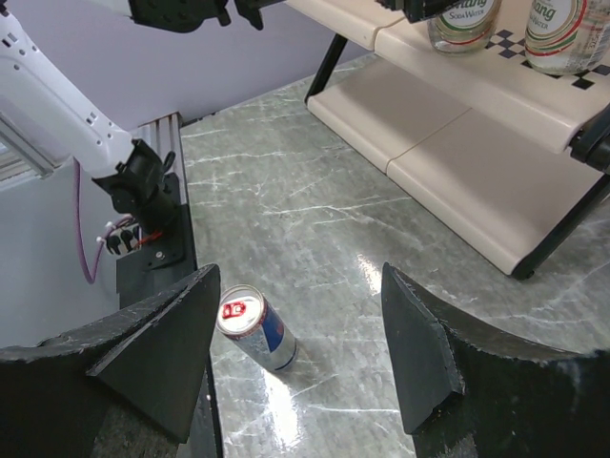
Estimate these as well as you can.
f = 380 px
If a horizontal line swept up the image from its bottom edge, which would it touch first, the top tier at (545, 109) or the bottle at (464, 29)?
=> the top tier
To place a caption next to the bottle at (464, 29) inside the gap between the bottle at (464, 29) and the gripper, should it sit to the right or left of the bottle at (464, 29)?
=> left
